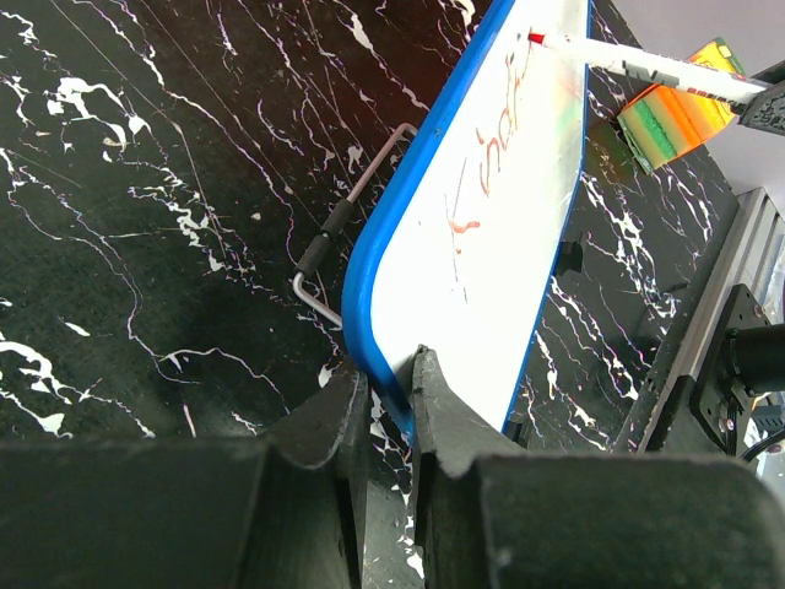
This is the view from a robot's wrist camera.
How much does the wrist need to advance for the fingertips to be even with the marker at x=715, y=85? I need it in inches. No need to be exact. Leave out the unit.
4
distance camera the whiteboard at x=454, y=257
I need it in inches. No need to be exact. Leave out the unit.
6
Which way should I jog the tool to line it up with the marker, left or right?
right
